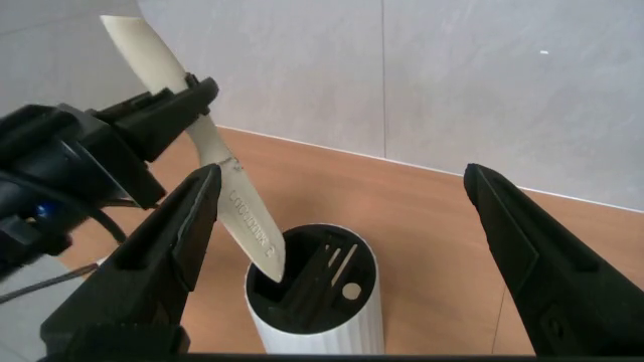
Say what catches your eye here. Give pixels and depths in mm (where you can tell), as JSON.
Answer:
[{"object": "holder", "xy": [322, 312], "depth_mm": 331}, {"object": "knife", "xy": [236, 205]}]

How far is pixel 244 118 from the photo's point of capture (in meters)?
1.059

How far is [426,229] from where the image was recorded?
2.185 feet

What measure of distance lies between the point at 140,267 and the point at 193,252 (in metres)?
0.017

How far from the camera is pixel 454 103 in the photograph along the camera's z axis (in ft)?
2.188

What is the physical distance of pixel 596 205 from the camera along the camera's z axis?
25.00 inches

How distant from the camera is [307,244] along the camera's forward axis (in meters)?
0.405

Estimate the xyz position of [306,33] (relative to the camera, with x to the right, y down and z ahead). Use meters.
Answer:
(-0.033, -0.340, 0.762)

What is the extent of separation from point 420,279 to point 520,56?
42.1 centimetres

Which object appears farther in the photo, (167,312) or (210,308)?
(210,308)

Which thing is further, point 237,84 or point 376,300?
point 237,84

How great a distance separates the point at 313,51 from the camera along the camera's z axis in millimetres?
779

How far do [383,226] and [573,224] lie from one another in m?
0.356

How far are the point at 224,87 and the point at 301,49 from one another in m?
0.339

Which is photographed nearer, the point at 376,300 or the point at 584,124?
the point at 376,300

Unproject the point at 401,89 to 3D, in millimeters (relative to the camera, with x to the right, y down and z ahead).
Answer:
(176, -196, 714)

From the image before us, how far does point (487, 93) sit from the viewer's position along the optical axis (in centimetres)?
62.1

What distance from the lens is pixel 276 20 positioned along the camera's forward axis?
2.581 feet
